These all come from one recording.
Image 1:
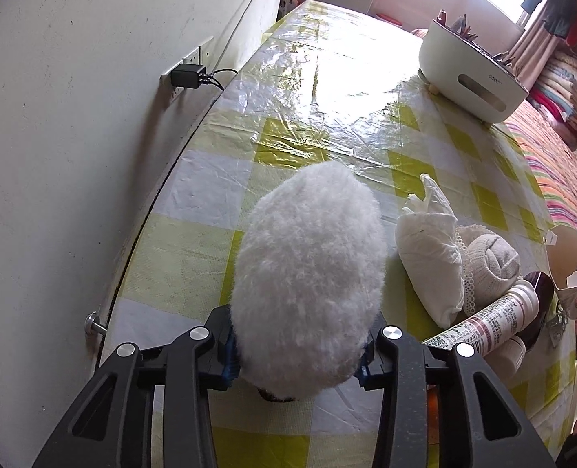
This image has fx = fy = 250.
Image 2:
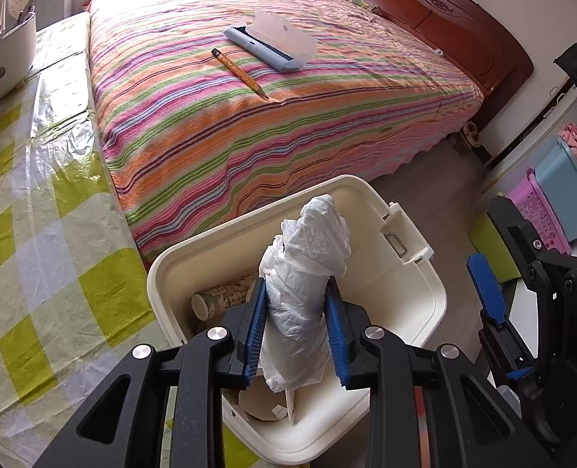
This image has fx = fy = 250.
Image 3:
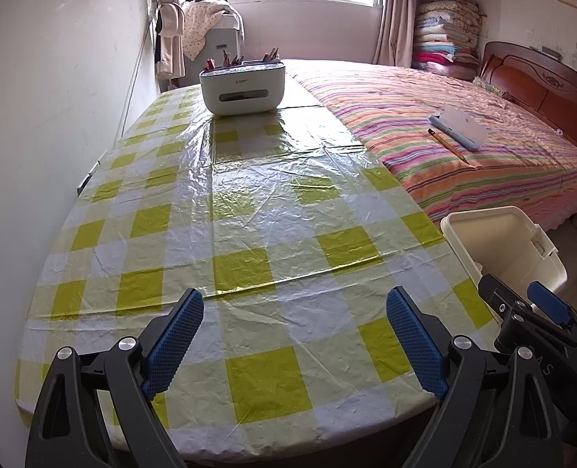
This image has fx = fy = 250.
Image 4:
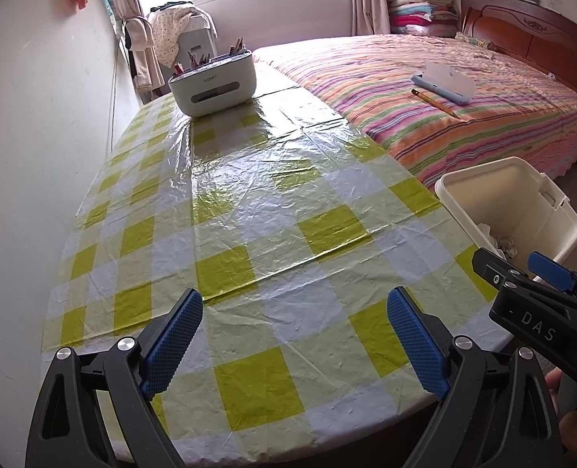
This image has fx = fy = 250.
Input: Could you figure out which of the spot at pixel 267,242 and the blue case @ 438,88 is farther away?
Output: blue case @ 438,88
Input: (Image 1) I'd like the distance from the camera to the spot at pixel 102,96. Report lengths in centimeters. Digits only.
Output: 25.1
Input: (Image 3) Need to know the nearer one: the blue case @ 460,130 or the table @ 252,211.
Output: table
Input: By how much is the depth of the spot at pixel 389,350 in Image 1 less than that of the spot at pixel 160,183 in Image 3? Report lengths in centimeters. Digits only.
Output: 28.9
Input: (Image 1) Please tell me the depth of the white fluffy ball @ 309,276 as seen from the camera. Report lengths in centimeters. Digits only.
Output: 7.6
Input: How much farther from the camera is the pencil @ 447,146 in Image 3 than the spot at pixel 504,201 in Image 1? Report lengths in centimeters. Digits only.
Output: 20.0
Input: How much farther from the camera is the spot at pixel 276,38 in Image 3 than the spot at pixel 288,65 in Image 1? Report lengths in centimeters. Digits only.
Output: 177.1
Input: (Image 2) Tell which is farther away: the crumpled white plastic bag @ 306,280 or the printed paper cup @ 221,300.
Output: printed paper cup
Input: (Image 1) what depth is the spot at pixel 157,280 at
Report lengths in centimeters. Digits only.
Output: 12.5
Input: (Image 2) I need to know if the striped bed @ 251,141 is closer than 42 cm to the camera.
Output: Yes.
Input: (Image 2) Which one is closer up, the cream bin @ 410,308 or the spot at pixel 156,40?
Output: cream bin @ 410,308
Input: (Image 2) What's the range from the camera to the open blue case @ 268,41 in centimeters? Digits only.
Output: 30.4
